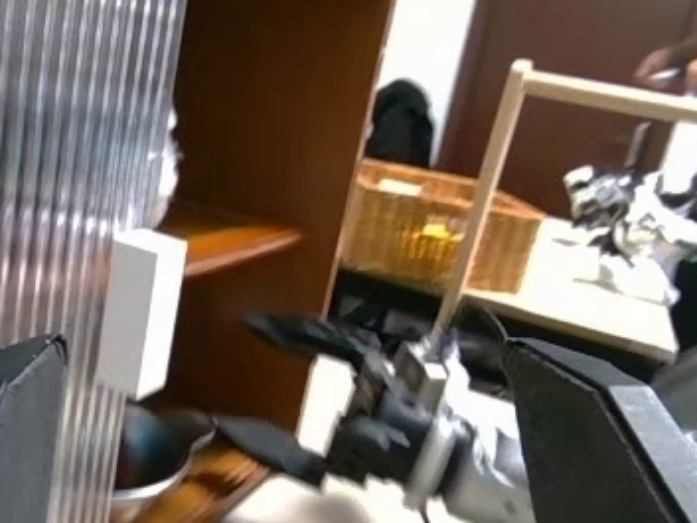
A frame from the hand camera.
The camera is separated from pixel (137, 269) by 269 mm.
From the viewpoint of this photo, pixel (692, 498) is 78 mm away.
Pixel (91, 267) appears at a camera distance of 263 mm.
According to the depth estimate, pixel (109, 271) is 273 mm from the camera.
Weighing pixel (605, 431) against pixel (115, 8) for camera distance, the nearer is pixel (605, 431).
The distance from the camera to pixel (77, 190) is 248 mm.
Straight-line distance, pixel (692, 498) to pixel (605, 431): 13 mm.
